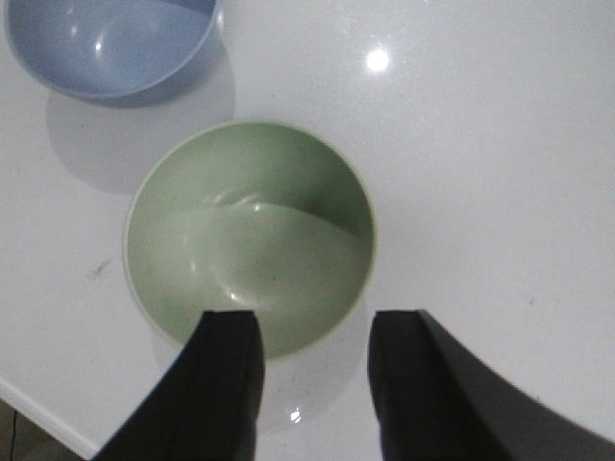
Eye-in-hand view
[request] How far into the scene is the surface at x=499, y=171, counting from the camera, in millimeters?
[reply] 302
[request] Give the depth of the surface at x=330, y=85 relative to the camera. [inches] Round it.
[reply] 13
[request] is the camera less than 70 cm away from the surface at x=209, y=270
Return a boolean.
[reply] true
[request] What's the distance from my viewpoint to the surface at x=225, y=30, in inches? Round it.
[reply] 13
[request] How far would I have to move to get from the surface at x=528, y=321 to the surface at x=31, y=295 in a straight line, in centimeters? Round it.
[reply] 31
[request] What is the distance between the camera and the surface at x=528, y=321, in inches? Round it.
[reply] 11
